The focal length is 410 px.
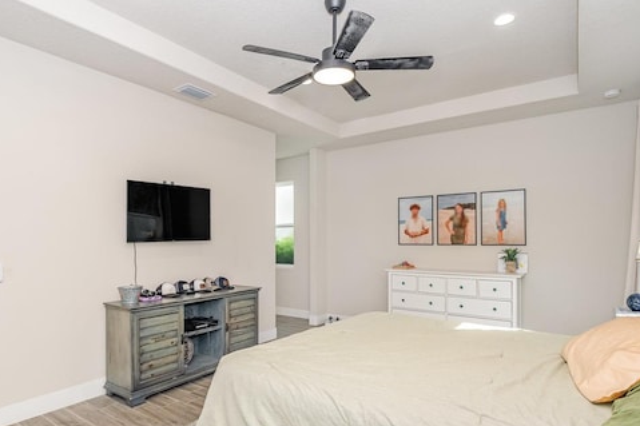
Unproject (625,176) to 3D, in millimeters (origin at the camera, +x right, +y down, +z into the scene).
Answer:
(3225, -372, 4611)

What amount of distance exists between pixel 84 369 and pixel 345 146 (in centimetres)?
450

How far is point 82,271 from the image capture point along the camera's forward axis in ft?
10.8

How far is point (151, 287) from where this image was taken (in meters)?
3.86

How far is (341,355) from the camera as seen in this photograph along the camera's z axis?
219 centimetres

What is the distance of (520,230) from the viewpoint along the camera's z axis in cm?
511

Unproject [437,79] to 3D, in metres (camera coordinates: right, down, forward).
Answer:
(1.18, -1.35, 4.32)

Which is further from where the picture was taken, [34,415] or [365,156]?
[365,156]

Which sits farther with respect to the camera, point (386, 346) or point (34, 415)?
point (34, 415)

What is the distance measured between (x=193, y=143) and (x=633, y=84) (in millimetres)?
4292

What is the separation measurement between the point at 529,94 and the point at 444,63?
121cm

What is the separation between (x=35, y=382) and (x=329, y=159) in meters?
4.85

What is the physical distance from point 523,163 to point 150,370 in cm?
467

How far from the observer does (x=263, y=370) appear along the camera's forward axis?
1.94 m

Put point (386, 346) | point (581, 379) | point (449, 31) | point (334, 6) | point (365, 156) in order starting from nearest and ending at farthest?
point (581, 379), point (386, 346), point (334, 6), point (449, 31), point (365, 156)

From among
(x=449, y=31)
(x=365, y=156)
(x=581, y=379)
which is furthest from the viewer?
(x=365, y=156)

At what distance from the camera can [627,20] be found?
9.35 ft

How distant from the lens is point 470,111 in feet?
15.9

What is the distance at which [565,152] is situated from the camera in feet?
16.1

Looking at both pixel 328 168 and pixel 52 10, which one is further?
pixel 328 168

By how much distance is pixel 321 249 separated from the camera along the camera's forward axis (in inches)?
255

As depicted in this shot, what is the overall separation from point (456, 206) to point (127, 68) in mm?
4153

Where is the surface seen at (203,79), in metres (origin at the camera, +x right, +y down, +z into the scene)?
(-1.07, -1.21, 3.70)
